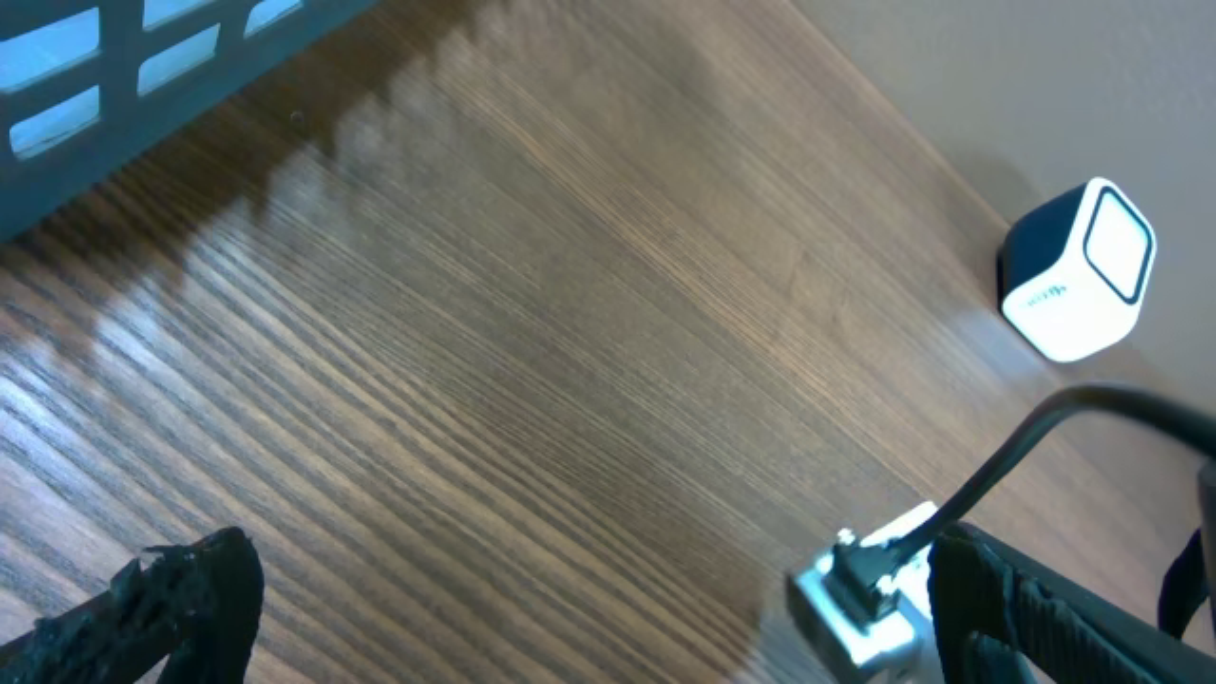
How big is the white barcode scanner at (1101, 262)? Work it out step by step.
Actual span ≈ 14.2 cm
Edge pixels: (1002, 312), (1155, 235)
Span in pixels = √((1155 − 1002)² + (312 − 235)²) = 171 px
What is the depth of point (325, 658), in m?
0.163
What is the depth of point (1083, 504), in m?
0.436
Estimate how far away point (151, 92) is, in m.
0.158
